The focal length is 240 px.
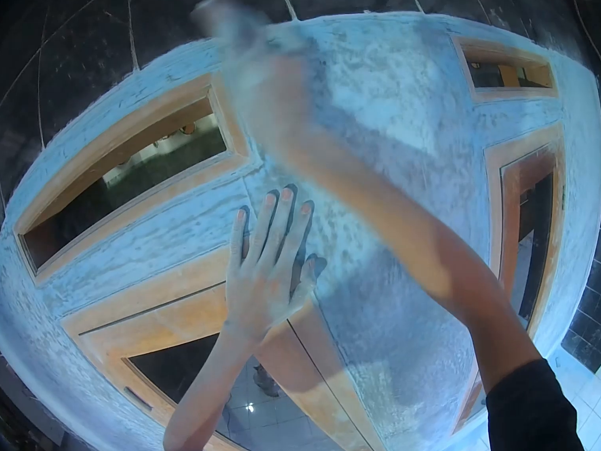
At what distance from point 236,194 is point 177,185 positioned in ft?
0.234

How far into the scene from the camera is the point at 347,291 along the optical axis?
1.058ft

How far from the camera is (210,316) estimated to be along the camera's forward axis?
301 mm

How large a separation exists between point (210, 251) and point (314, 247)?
0.413ft

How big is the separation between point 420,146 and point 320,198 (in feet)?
0.497

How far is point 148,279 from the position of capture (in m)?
0.272

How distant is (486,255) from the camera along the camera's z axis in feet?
1.184

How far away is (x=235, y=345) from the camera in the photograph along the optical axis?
26.6 cm

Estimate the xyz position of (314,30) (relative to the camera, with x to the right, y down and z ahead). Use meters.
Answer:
(0.013, -0.231, 0.219)

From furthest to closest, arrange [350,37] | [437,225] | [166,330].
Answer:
[166,330], [350,37], [437,225]

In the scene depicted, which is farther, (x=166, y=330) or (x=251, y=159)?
(x=166, y=330)

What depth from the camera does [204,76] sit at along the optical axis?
219 millimetres

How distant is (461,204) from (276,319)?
1.029 ft

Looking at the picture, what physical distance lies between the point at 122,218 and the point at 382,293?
1.214 feet

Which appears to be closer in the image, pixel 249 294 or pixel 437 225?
pixel 437 225

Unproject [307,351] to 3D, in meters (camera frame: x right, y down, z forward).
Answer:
(0.009, 0.198, 0.347)

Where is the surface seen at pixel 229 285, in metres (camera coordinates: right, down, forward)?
(-0.085, 0.071, 0.274)

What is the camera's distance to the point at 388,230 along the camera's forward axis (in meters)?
0.205

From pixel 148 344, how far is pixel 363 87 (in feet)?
1.569

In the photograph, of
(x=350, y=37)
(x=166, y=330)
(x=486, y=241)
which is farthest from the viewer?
(x=486, y=241)

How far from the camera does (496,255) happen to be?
0.370 metres

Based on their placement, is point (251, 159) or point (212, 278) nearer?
point (251, 159)

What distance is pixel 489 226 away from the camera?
34.2 cm
